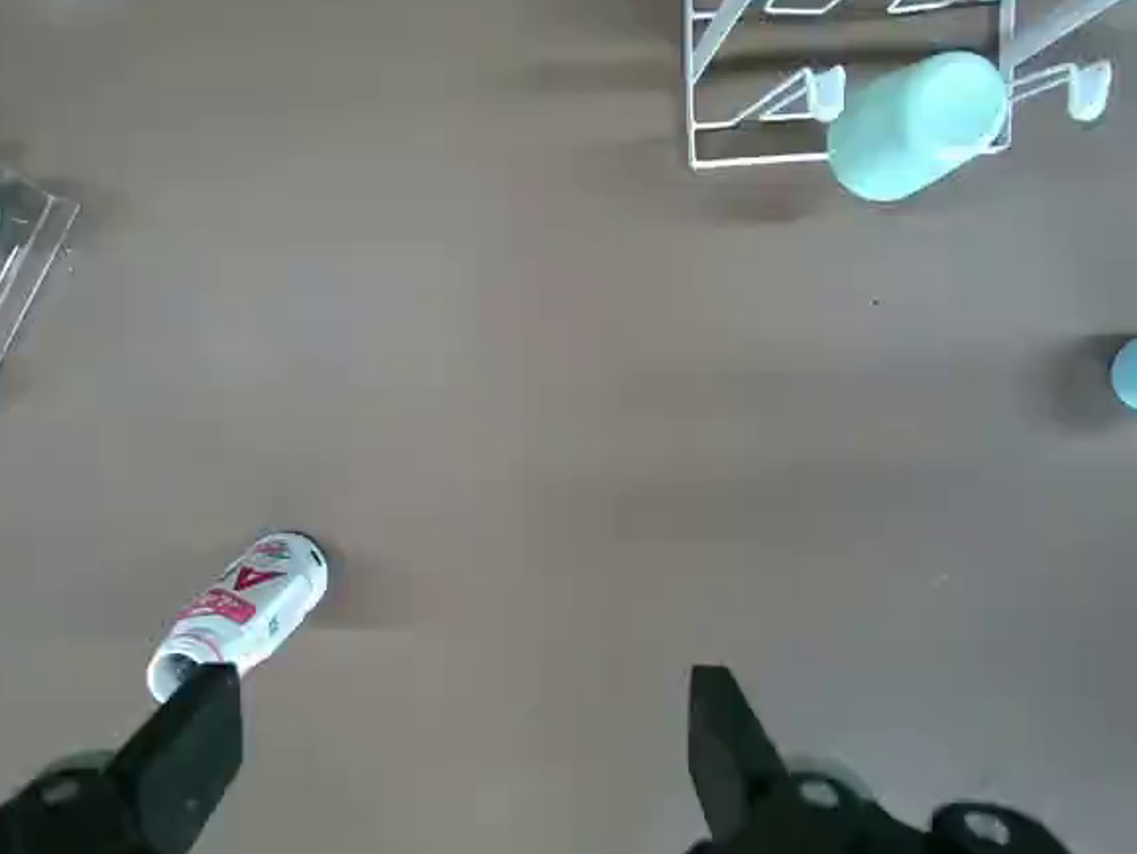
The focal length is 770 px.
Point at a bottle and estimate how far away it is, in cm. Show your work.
Pixel: (268, 589)
Opposite edges: (207, 590), (268, 656)
Size in pixels = √((268 - 207)² + (656 - 590)²) = 90 px
Actual size ≈ 5.7 cm
Distance from the camera = focal length × actual size / size in pixels = 770 × 5.7 / 90 = 48.8 cm
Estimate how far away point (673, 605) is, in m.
0.61
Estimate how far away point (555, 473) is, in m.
0.60
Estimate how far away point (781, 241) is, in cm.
56.9
